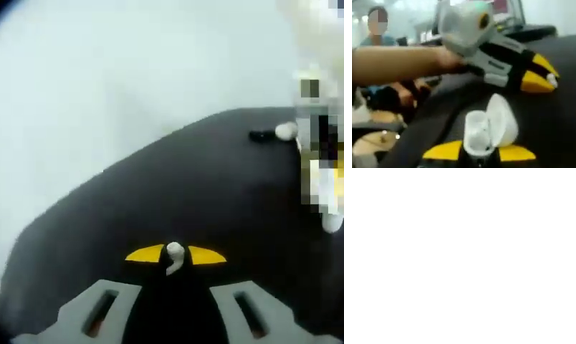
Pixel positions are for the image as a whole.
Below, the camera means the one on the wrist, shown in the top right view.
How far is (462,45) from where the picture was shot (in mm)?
208

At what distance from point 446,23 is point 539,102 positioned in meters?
0.157

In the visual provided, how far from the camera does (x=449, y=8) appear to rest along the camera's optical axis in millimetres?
184

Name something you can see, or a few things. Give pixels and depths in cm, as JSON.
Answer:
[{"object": "open case", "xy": [489, 127], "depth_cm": 11.0}]

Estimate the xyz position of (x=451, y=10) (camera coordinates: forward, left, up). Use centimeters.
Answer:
(18.4, 1.8, 9.3)

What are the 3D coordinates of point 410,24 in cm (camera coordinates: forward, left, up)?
(285.5, 109.1, 116.4)

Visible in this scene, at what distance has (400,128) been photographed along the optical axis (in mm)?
519

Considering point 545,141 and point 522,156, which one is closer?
point 522,156

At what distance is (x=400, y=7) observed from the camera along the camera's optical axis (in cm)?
275.5

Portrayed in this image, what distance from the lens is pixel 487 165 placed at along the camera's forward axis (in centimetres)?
9.8

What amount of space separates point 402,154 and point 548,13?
60.99 inches

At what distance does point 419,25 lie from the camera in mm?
2658

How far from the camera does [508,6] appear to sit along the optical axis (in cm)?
62.0

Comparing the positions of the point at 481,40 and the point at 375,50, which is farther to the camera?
the point at 375,50

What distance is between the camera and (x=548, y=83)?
0.195 m

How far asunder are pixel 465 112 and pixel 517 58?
0.370 ft

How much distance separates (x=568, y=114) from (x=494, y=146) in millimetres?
101

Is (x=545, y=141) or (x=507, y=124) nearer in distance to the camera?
(x=507, y=124)
